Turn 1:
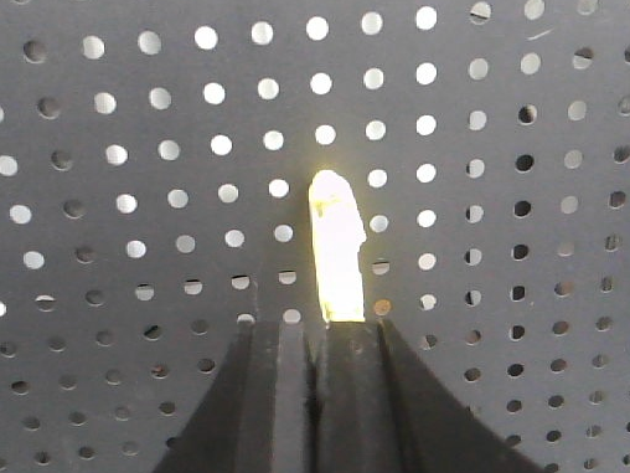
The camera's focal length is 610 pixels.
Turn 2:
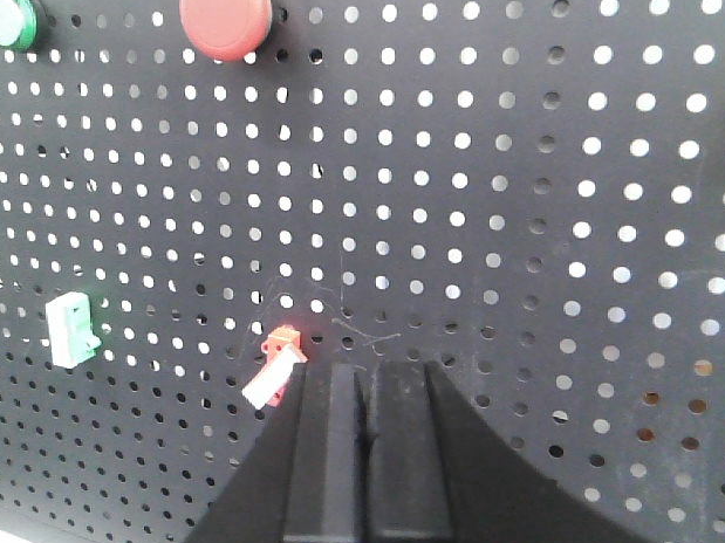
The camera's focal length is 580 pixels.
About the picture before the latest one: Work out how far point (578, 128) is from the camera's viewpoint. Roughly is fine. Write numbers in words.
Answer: One hundred ninety-four millimetres
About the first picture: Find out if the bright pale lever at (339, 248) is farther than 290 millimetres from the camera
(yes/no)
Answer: No
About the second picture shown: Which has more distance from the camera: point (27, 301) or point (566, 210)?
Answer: Point (27, 301)
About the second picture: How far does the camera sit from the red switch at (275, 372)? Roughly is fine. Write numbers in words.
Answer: Two hundred seventy millimetres
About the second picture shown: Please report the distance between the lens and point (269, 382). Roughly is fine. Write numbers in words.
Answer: Two hundred seventy-two millimetres
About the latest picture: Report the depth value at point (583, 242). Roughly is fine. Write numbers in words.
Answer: Two hundred twenty-three millimetres
